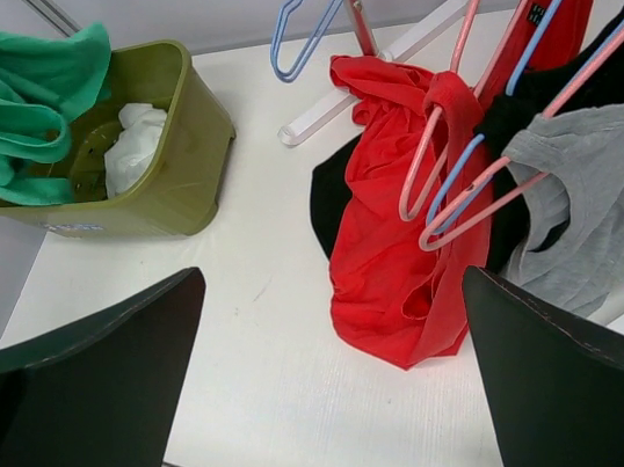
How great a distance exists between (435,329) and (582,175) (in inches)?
8.43

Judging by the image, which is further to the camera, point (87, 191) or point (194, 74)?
point (87, 191)

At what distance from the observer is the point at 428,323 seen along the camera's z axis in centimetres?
42.3

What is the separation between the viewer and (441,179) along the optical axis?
0.262 m

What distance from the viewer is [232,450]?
1.867 feet

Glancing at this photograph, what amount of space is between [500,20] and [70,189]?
70.3 centimetres

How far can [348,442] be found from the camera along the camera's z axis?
1.700ft

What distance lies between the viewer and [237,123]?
793 mm

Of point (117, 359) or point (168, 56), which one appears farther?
point (168, 56)

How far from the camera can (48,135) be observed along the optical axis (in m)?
0.626

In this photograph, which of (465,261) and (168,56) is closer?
(465,261)

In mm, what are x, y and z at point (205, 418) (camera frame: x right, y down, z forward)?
(-138, 242, 600)

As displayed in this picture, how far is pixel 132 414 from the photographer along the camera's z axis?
0.103 m

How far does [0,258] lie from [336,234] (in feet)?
2.198

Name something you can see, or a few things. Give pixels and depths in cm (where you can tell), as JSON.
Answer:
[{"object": "pink hanger", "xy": [439, 128]}, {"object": "black garment", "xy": [334, 189], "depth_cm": 65.4}]

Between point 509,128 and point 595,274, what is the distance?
30.1 centimetres

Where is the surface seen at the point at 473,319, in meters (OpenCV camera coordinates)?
(0.051, 0.027, 0.139)

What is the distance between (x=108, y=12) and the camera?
0.901m
